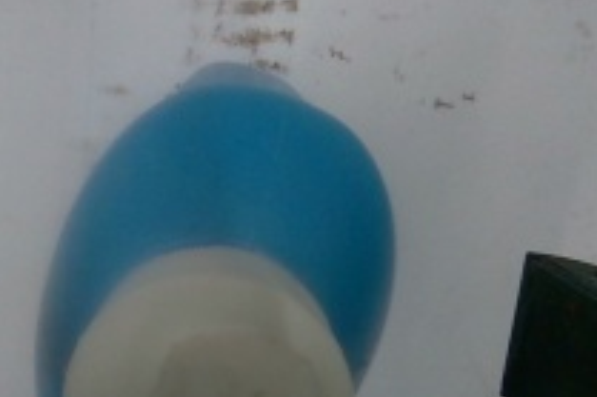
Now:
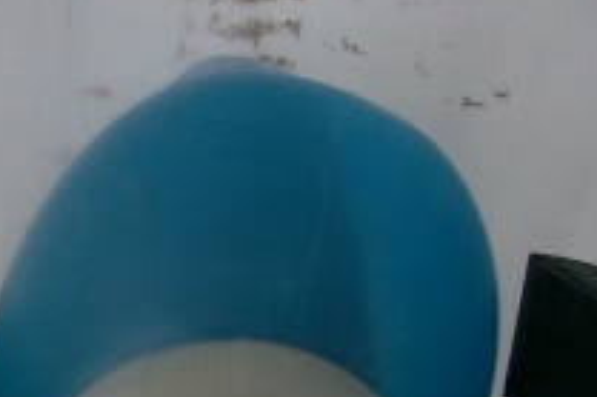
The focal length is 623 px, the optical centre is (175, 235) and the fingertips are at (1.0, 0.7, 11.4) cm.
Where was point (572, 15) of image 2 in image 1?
[530, 28]
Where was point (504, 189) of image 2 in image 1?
[471, 181]
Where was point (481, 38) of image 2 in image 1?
[451, 47]
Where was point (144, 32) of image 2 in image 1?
[157, 39]
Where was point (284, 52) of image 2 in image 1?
[278, 58]
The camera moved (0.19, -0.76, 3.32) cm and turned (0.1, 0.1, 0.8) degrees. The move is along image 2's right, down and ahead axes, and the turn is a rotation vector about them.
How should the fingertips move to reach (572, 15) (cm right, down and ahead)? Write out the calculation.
In image 1: (530, 28)
Lens distortion: small
Without the rotation = (530, 28) rotated by (-0.1, -0.1, -0.8) degrees = (525, 24)
Parallax in x = 525 - 572 = -47 px
Pixels from centre = 525 - 175 = 350 px
Depth = (focal length * move right - pixels from centre * move ahead) / parallax = (623 * 0.19 - 350 * 3.32) / (-47) = (118.37 - 1162) / (-47) = -1043.63 / (-47) = 22.2 cm
Right of the camera: about 14.4 cm
Down from the camera: about -7.9 cm
From the fingertips = (right, down, depth) - fingertips = (14.4, -7.9, 22.2) - (1.0, 0.7, 11.4) = (13.4, -8.6, 10.8) cm
Between the fingers? no
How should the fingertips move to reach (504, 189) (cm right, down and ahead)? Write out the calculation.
In image 1: (471, 181)
Lens distortion: small
Without the rotation = (471, 181) rotated by (-0.1, -0.1, -0.8) degrees = (469, 178)
Parallax in x = 469 - 504 = -35 px
Pixels from centre = 469 - 175 = 294 px
Depth = (focal length * move right - pixels from centre * move ahead) / parallax = (623 * 0.19 - 294 * 3.32) / (-35) = (118.37 - 976.08) / (-35) = -857.71 / (-35) = 24.5 cm
Right of the camera = (x - centre x) * depth / focal length = (504 - 175) * 24.5 / 623 = 12.9 cm
Down from the camera = (y - centre y) * depth / focal length = (189 - 235) * 24.5 / 623 = -1.8 cm
From the fingertips = (right, down, depth) - fingertips = (12.9, -1.8, 24.5) - (1.0, 0.7, 11.4) = (11.9, -2.5, 13.1) cm
Between the fingers? no
